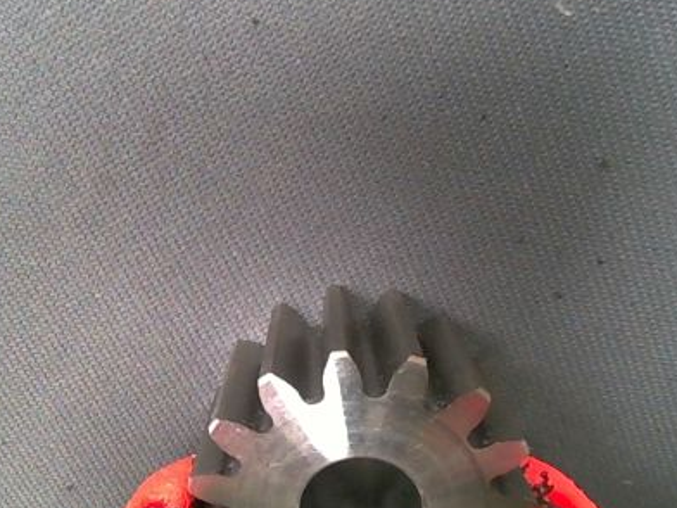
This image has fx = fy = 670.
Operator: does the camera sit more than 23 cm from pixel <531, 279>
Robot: No
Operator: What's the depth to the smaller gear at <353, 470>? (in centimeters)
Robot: That's 8.3 cm.
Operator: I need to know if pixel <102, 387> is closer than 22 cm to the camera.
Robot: Yes
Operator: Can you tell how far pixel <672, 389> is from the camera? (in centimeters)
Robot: That's 10.4 cm.
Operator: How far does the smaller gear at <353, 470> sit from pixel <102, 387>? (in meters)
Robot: They're about 0.042 m apart.
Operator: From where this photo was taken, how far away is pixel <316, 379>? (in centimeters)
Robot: Pixel <316, 379> sits about 8.0 cm away.
